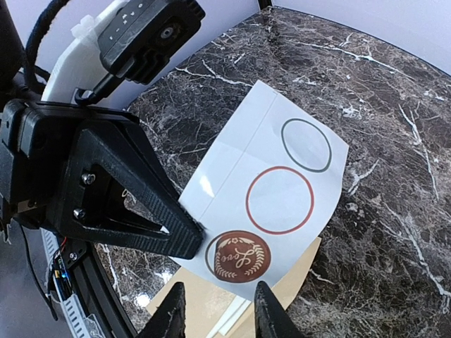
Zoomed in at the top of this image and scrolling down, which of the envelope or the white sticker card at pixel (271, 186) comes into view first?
the white sticker card
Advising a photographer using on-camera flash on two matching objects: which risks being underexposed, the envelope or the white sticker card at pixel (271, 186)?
the envelope
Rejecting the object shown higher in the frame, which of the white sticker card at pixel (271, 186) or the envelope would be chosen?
the envelope
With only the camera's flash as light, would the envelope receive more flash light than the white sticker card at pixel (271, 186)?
no
